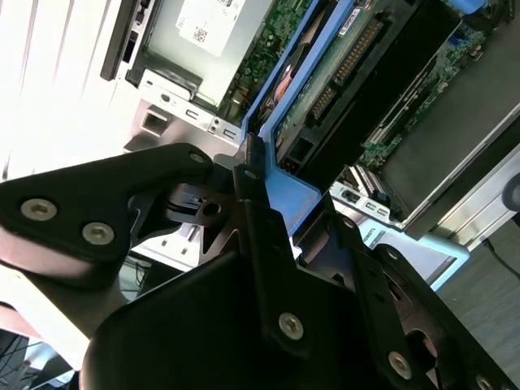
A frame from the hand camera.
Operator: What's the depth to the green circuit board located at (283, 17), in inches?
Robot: 15.1 inches
